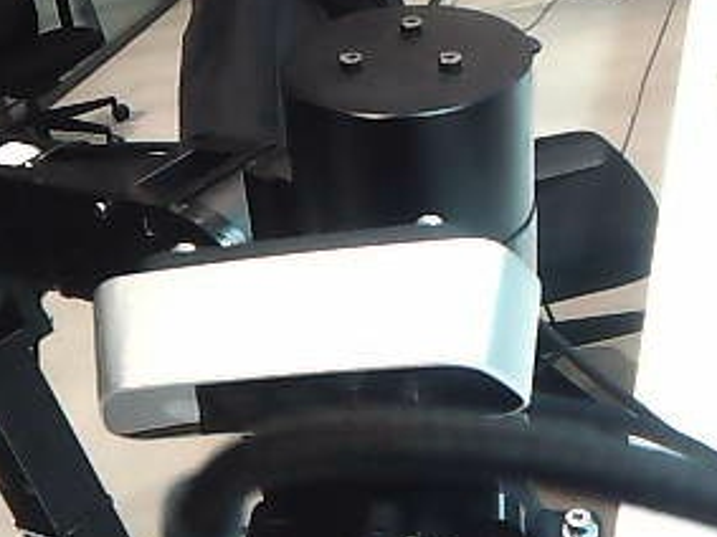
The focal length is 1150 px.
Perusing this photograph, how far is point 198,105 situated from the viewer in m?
1.832

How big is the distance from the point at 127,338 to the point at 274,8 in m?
1.466

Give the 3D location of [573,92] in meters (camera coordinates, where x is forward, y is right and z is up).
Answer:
(3.503, 0.653, 0.535)

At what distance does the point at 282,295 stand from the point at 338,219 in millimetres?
79

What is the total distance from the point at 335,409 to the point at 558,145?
1690 mm

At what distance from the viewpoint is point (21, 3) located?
4.173m

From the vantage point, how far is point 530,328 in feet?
0.617

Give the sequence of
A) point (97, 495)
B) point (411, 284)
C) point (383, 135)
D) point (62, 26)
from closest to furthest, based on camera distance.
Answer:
point (411, 284) < point (383, 135) < point (97, 495) < point (62, 26)

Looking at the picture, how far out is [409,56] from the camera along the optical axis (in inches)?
10.73

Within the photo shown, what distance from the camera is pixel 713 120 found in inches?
52.98

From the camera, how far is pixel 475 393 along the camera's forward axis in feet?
0.604

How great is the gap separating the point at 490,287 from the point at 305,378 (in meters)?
0.033

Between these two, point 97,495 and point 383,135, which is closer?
point 383,135

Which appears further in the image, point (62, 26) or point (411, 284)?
point (62, 26)

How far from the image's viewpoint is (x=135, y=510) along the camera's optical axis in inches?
89.73

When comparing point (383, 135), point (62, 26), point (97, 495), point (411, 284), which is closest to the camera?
point (411, 284)

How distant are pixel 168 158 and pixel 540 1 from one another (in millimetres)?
4146

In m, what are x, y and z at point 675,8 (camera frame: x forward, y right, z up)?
(3.895, 1.066, 0.877)

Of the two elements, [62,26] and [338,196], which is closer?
[338,196]

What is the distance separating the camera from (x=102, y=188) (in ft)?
1.240

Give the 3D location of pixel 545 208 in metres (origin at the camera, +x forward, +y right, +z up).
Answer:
(1.722, 0.278, 0.089)

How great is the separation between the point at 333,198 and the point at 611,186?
4.949ft

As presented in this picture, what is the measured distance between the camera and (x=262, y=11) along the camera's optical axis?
1621mm
